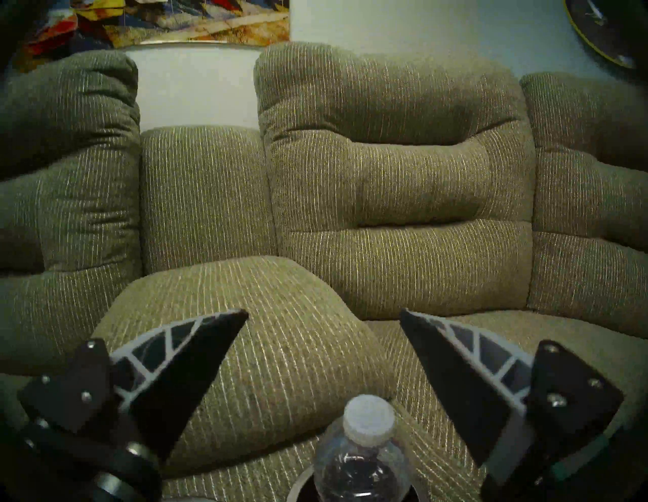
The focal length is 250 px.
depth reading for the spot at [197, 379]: 7.8 centimetres.
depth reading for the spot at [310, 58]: 50.8 centimetres.
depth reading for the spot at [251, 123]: 84.3 centimetres.
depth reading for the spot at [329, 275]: 51.8 centimetres.
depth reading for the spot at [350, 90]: 51.5 centimetres.
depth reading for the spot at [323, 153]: 51.5 centimetres.
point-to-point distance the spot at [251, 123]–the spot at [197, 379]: 92.6 centimetres.
